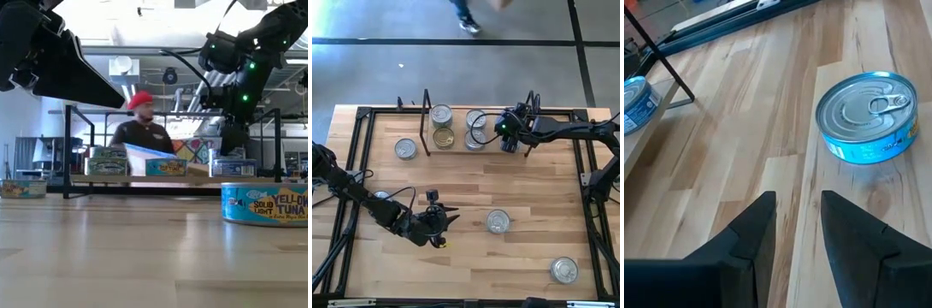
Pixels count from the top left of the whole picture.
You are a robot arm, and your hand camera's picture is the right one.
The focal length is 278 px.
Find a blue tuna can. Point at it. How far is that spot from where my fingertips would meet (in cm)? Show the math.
Where the fingertips would meet: at (802, 204), depth ≈ 11.0 cm
Blue tuna can: at (868, 115), depth ≈ 22.9 cm
Ahead = object depth − fingertip depth = 22.9 − 11.0 = 11.9 cm
Right of the fingertips ≈ 6.6 cm
Down from the fingertips ≈ -5.3 cm
Distance = √(ahead² + right² + down²) = √(11.9² + 6.6² + (-5.3)²) = 14.6 cm
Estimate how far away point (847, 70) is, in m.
0.332
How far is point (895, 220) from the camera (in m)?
0.199
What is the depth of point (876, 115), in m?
0.225
